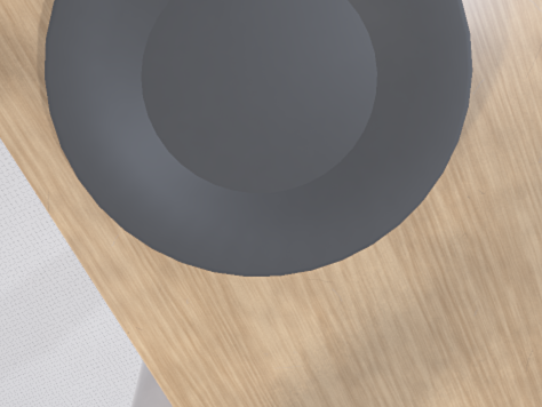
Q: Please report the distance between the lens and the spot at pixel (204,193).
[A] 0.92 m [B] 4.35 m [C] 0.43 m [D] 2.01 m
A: C
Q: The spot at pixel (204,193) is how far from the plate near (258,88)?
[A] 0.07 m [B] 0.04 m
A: A
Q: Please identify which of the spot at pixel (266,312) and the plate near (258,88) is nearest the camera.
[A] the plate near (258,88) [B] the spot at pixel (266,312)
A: A
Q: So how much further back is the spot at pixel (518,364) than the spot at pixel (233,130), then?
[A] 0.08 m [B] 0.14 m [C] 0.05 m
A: A
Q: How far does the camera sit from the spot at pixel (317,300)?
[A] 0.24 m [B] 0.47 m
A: B
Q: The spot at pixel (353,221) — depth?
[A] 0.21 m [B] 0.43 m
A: B
